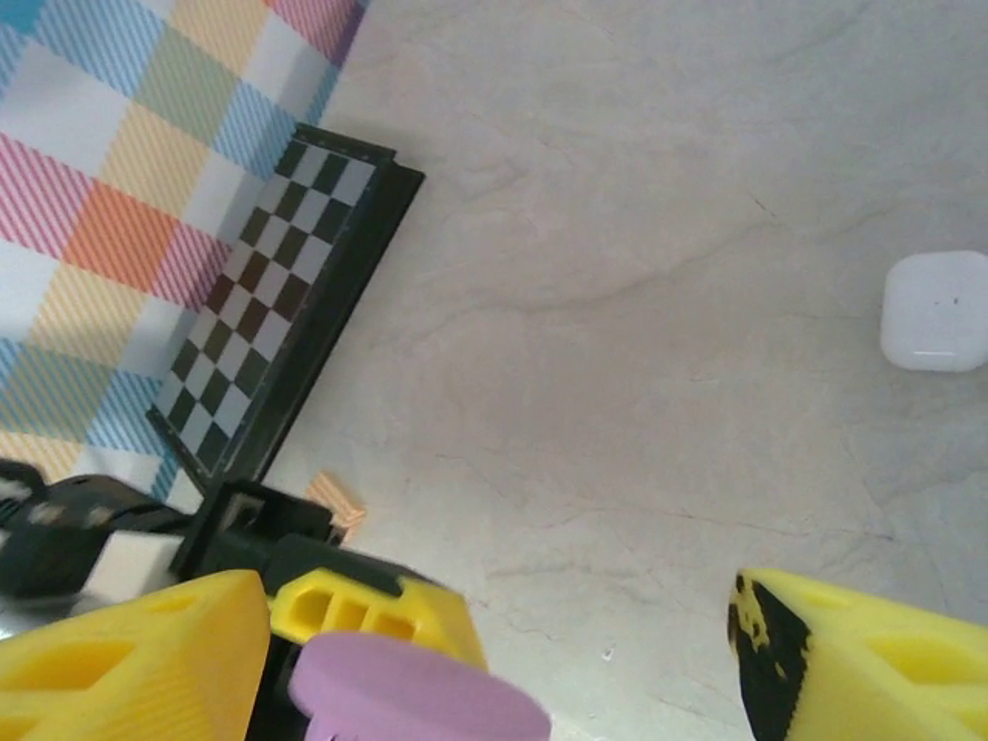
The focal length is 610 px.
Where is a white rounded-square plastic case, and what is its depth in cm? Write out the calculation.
Location: (934, 309)
Edge pixels: (933, 252), (933, 371)
Size in pixels = 371 - 252 = 119 px
Actual size ~ 5.9 cm
Depth = focal length * actual size / size in pixels = 610 * 5.9 / 119 = 30.2 cm
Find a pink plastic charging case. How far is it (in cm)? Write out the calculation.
Location: (419, 689)
Edge pixels: (290, 686), (513, 686)
Size in pixels = 513 - 290 = 223 px
Actual size ~ 4.9 cm
Depth = focal length * actual size / size in pixels = 610 * 4.9 / 223 = 13.4 cm
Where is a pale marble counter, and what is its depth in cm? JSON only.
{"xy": [618, 388], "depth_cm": 39.2}
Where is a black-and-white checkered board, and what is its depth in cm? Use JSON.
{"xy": [280, 309], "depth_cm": 56.2}
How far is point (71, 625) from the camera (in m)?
0.072
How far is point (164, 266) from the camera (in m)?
0.664
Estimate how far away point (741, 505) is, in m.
0.330
